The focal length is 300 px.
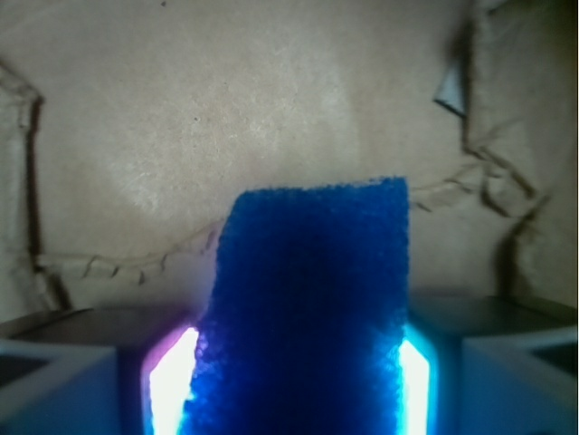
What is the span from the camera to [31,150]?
0.063m

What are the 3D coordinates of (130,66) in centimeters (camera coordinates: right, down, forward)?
(-3.1, -3.4, 6.2)

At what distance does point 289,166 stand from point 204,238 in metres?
0.025

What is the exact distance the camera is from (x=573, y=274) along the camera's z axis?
7.1 centimetres

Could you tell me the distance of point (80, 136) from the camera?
0.207 ft

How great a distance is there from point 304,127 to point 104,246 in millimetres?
52

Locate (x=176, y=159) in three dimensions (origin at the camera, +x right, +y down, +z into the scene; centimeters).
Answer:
(-2.1, -1.3, 6.5)

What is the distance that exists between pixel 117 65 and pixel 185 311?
0.056 metres

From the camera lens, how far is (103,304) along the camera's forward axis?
0.218 feet

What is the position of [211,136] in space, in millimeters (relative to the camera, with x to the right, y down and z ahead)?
(-14, -19, 65)

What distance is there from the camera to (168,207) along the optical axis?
6.5cm

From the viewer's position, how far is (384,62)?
0.212 feet

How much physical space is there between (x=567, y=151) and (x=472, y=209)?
3.0cm

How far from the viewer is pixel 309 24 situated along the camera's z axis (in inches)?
2.49

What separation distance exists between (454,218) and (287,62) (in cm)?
5.3

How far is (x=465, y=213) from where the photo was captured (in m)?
0.069

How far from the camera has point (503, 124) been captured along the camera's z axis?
0.066 m

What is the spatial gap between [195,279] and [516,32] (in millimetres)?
96
